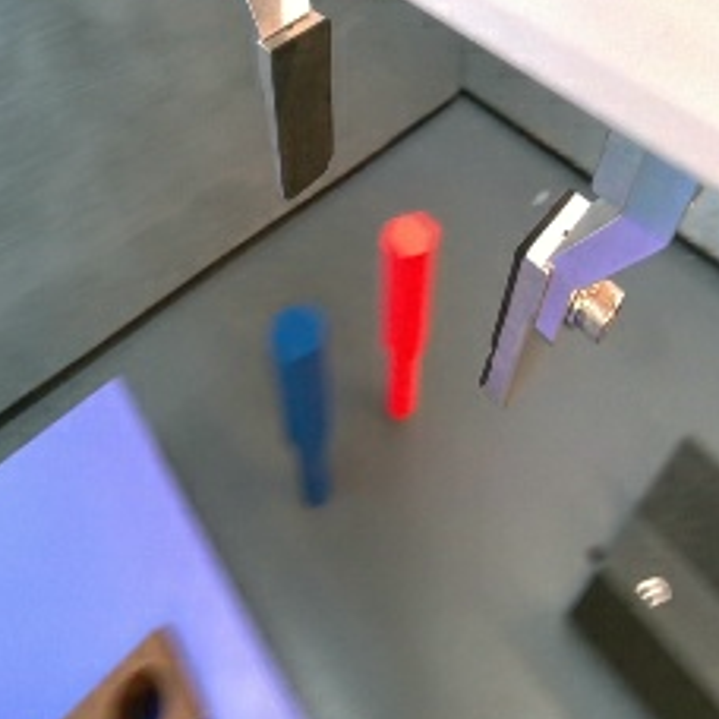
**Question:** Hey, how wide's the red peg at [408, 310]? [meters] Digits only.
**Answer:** 0.023

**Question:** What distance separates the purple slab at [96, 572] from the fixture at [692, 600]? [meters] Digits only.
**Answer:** 0.269

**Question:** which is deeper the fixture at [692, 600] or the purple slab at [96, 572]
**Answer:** fixture

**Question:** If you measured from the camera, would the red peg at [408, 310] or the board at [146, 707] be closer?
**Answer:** board

